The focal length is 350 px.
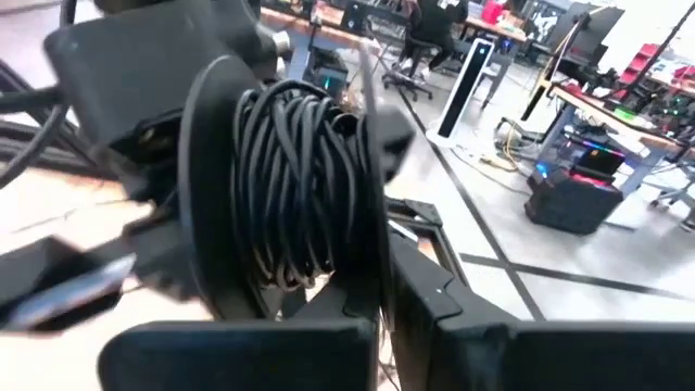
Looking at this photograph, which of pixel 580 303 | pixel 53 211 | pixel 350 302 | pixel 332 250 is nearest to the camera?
pixel 350 302

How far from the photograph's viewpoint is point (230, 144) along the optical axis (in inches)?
3.42

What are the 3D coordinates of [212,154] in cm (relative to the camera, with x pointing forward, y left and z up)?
(8.0, 3.1, 0.9)

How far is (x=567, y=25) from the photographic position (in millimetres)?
3312

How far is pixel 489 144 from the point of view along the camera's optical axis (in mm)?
3536

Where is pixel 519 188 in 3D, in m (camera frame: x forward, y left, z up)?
(2.902, -1.446, 0.032)

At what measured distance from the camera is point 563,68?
3.274 meters

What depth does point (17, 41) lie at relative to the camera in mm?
2435

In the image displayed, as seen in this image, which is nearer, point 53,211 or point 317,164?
point 317,164

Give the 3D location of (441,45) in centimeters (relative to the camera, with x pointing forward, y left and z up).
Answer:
(363.2, -99.3, 153.7)

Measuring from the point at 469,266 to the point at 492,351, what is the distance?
6.464 feet

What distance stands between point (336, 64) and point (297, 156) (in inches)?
97.61

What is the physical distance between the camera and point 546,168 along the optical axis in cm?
291.6

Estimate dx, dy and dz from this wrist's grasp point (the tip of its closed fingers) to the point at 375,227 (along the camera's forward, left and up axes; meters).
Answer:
(-0.025, 0.004, 0.010)

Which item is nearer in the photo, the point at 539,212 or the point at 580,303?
the point at 580,303

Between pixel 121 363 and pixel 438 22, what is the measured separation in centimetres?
403.3

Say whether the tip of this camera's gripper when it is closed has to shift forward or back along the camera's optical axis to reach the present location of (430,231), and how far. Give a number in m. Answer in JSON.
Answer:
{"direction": "forward", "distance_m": 0.473}

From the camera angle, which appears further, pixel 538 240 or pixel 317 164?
pixel 538 240

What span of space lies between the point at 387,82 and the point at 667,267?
3.055 meters

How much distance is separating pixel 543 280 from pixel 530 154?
1843 mm

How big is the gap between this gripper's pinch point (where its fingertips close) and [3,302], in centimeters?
12.4

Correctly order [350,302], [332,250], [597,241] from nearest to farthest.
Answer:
[350,302]
[332,250]
[597,241]

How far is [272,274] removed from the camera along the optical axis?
9.2 cm

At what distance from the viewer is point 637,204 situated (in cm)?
326.2

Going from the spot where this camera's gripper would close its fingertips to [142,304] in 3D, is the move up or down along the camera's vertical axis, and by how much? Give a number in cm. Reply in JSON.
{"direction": "down", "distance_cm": 9.6}

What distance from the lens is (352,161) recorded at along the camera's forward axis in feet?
0.284

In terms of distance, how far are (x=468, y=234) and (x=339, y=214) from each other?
7.157ft
